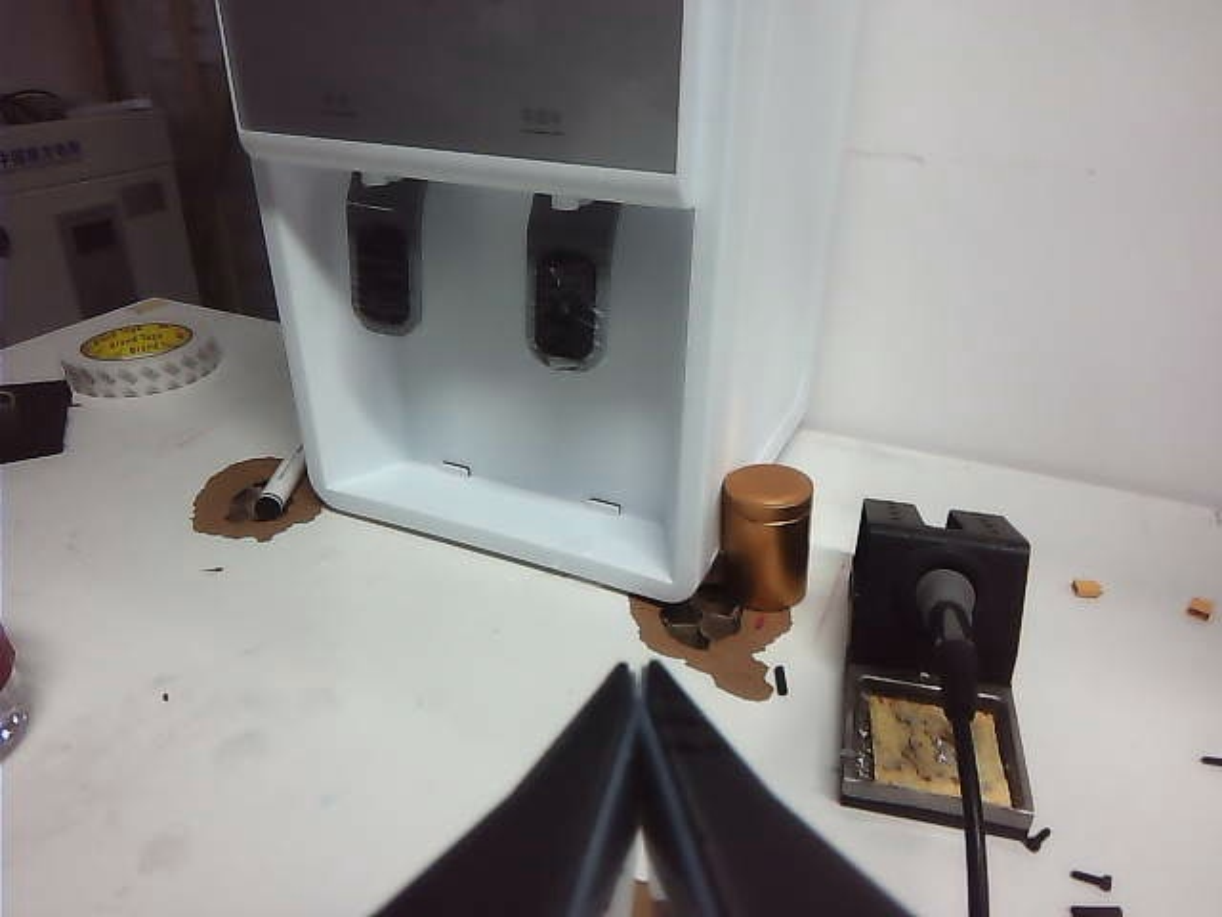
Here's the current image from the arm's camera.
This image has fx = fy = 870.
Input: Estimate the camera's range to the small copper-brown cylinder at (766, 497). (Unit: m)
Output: Measured from the camera, the small copper-brown cylinder at (766, 497) is 0.437 meters away.
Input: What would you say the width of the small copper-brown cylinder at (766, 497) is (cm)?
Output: The small copper-brown cylinder at (766, 497) is roughly 4.4 centimeters across.
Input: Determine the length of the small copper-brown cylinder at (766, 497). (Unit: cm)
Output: The length of the small copper-brown cylinder at (766, 497) is about 7.6 centimeters.
